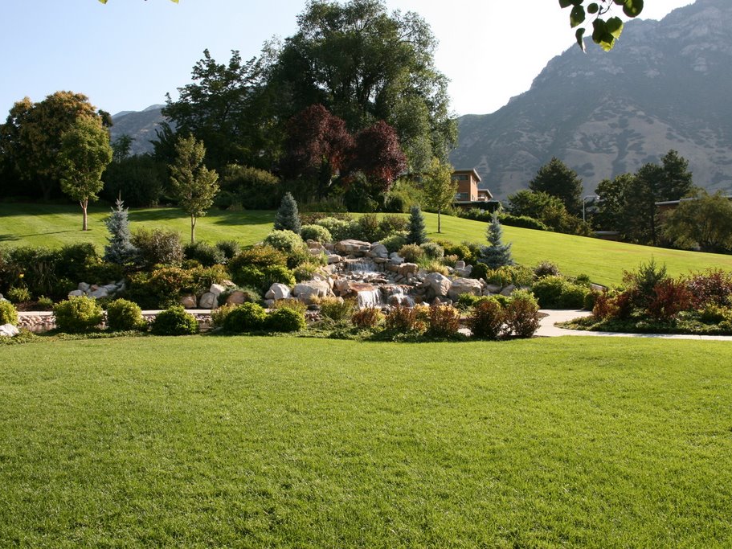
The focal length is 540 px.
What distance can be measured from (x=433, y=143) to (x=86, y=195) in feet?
88.5

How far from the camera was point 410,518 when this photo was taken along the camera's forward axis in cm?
350

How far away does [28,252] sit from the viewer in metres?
15.3

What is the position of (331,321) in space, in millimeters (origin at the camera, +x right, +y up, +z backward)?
(-777, -1063, -12123)

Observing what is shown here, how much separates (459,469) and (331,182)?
96.0ft

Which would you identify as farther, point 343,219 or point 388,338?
point 343,219

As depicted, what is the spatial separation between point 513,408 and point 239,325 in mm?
6944

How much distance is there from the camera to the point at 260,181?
99.1ft

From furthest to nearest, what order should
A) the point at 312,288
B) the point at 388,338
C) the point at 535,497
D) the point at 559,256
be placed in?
1. the point at 559,256
2. the point at 312,288
3. the point at 388,338
4. the point at 535,497

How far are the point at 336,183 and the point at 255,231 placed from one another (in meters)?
10.9

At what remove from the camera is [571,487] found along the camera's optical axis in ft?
12.7

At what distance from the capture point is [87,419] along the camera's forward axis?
507 centimetres

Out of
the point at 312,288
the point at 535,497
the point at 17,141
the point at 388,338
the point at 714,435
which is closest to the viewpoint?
the point at 535,497

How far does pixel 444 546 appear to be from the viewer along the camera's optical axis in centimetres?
323

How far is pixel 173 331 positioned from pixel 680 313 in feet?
37.2

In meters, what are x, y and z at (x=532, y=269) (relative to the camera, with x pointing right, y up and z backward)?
(6.07, 0.18, -19.84)

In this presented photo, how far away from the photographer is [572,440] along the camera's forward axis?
182 inches

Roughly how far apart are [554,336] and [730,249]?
33035 mm

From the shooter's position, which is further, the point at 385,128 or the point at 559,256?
the point at 385,128

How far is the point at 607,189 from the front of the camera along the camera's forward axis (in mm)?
63658

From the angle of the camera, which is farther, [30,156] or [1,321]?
[30,156]

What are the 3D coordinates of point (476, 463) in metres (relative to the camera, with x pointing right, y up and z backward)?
(0.86, -1.47, -4.22)

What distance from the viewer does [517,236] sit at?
92.1ft
